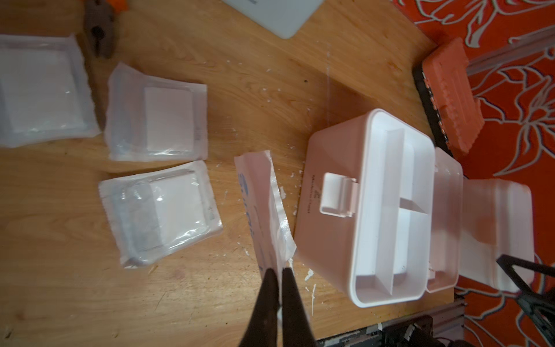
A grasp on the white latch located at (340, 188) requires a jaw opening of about 4 centimetres.
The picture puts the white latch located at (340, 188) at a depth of 23 centimetres.
